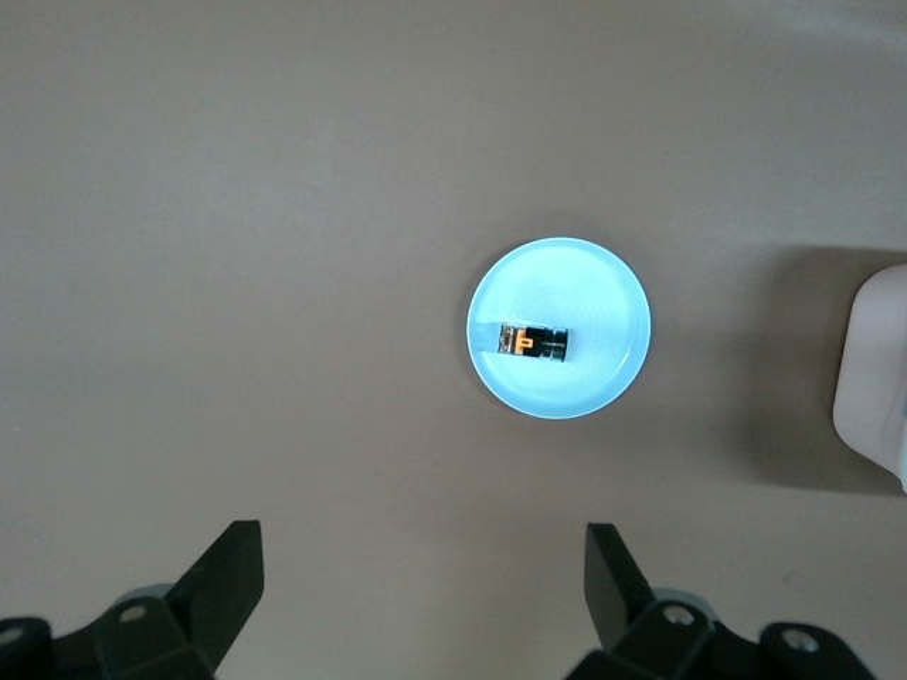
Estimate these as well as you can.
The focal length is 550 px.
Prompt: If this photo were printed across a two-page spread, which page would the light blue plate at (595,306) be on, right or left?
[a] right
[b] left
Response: a

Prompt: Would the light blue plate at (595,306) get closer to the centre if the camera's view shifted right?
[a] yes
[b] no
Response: a

